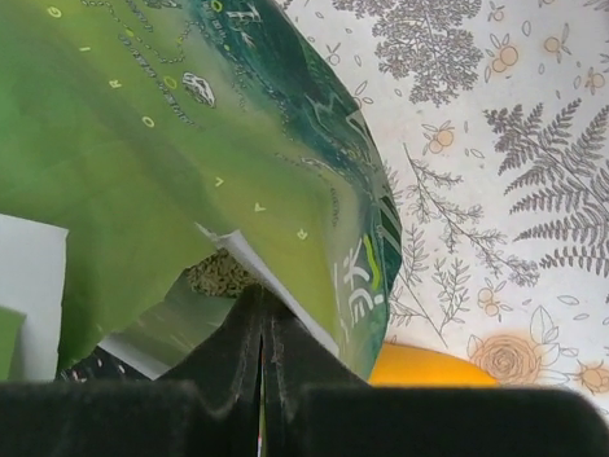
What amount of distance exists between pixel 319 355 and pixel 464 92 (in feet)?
0.887

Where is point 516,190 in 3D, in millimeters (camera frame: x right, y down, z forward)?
(131, -23, 326)

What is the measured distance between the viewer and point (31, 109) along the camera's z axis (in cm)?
9.4

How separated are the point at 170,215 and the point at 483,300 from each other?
0.910ft

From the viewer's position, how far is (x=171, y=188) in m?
0.118

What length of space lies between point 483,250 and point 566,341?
0.258ft

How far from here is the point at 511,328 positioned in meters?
0.340

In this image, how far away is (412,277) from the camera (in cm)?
34.4

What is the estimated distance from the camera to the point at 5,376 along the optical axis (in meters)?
0.066

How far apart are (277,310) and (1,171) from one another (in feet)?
0.211

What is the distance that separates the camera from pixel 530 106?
317 millimetres

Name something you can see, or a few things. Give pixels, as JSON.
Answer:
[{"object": "litter", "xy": [222, 277]}]

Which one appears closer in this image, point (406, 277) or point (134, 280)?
point (134, 280)

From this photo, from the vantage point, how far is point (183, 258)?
0.342ft

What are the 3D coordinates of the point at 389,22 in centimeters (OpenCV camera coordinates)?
(5.3, -12.9, 32.1)

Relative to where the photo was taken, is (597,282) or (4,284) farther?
(597,282)

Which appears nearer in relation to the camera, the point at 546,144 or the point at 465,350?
the point at 546,144

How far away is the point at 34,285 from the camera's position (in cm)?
7.1
